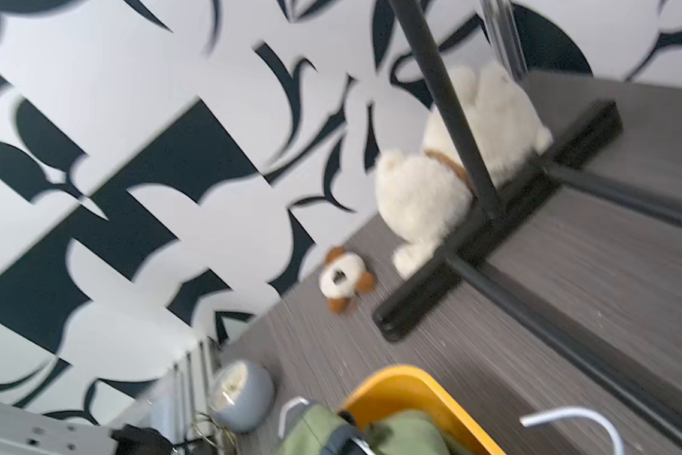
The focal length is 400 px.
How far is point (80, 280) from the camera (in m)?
0.617
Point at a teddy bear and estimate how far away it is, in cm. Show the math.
Location: (346, 279)
Edge pixels: (321, 291), (363, 260)
Span in pixels = √((363 - 321)² + (291 - 260)²) = 52 px
True span ≈ 7.4 cm
Distance = focal length × true span / span in pixels = 400 × 7.4 / 52 = 56.9 cm
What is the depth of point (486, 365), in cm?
41.2
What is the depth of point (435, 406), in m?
0.363
